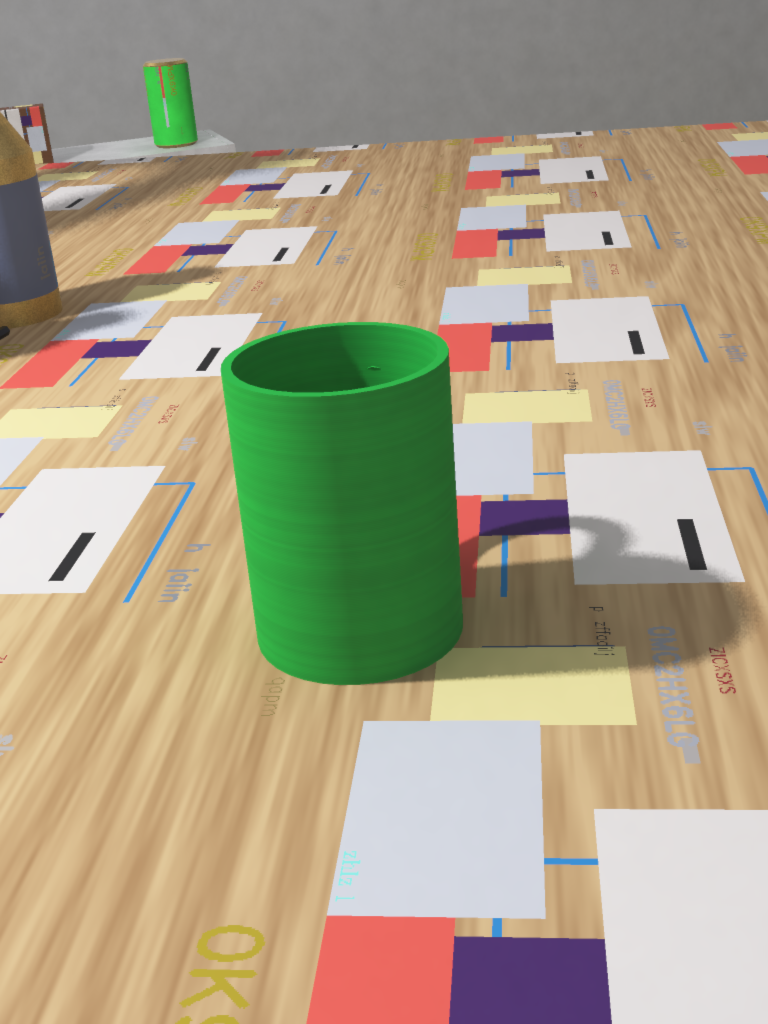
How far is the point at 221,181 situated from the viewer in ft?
3.697

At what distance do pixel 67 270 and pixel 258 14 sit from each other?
333.3cm

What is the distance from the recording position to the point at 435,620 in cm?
36.7

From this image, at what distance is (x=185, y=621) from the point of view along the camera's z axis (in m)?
0.406

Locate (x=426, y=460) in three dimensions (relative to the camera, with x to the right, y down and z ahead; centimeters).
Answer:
(1.2, -1.4, 34.5)

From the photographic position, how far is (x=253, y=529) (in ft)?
1.175

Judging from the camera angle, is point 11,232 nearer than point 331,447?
No

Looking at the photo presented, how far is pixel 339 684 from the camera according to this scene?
36.5cm

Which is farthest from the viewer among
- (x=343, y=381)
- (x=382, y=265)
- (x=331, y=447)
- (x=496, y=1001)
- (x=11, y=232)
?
(x=382, y=265)

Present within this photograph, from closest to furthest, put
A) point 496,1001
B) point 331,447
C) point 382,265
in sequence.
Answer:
1. point 496,1001
2. point 331,447
3. point 382,265

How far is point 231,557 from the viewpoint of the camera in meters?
0.445

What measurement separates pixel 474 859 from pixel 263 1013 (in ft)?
0.208

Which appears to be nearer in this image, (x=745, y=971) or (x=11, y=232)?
(x=745, y=971)

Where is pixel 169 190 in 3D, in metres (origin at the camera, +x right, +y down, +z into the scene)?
(-0.193, -0.289, 1.105)

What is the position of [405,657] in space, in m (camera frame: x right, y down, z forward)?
(0.006, 0.043, 0.364)

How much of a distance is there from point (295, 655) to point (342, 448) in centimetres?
7.1

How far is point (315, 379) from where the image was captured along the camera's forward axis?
388 mm

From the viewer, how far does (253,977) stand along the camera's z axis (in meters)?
0.265

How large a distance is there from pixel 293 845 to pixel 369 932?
0.036 m

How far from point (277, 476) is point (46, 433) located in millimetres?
267

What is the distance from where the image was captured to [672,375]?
0.582 m

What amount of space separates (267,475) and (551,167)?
0.804 m
